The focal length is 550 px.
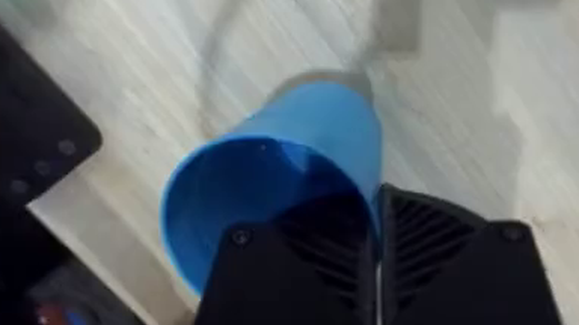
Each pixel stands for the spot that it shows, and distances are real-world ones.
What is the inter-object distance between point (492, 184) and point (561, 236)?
0.052 meters

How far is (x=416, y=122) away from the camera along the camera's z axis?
0.288 m

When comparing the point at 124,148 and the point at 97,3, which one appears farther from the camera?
the point at 124,148

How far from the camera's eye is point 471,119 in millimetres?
282

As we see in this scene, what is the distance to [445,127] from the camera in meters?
0.286

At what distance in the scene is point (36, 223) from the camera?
352 millimetres

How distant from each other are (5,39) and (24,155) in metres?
0.062

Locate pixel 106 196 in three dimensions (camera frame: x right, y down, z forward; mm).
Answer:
(-104, 19, 337)

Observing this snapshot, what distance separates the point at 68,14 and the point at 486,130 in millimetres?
225

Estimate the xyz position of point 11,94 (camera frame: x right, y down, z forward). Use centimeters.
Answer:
(-14.2, -3.6, 30.9)

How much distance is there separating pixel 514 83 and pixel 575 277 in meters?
0.124

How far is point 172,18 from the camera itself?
291 millimetres

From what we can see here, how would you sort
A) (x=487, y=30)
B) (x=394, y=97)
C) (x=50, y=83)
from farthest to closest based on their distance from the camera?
(x=50, y=83) > (x=394, y=97) > (x=487, y=30)

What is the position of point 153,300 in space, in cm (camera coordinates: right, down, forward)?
(-8.3, 8.5, 35.8)

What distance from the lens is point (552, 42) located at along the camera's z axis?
26.0cm

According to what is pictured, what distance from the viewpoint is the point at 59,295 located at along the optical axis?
0.367m

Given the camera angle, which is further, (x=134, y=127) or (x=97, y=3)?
(x=134, y=127)

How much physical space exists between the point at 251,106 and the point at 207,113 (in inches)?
0.97

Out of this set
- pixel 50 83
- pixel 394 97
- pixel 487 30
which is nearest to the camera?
pixel 487 30

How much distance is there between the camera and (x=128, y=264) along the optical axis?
0.351 meters

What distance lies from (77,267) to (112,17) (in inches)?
6.15

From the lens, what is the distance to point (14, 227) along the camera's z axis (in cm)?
35.2

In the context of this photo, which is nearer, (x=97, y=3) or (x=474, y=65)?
(x=474, y=65)
